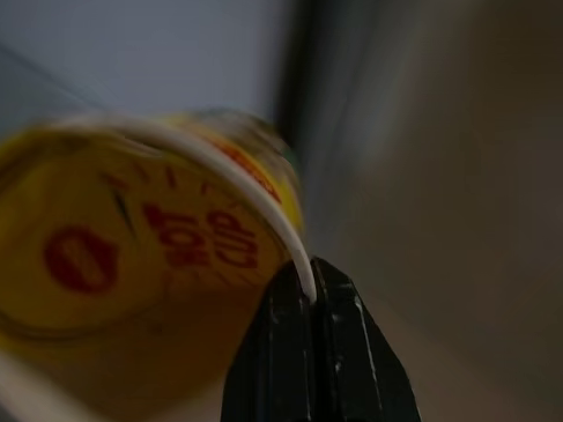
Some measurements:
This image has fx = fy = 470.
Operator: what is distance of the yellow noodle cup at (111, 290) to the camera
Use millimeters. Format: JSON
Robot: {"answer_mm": 136}
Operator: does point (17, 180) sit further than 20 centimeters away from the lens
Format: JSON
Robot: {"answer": false}
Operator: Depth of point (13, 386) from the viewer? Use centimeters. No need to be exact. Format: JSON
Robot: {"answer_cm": 10}
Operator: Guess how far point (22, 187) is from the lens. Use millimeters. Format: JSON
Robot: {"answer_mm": 104}
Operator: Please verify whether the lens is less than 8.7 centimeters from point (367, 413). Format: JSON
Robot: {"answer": true}
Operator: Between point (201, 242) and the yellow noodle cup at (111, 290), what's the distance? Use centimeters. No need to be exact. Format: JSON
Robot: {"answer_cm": 3}
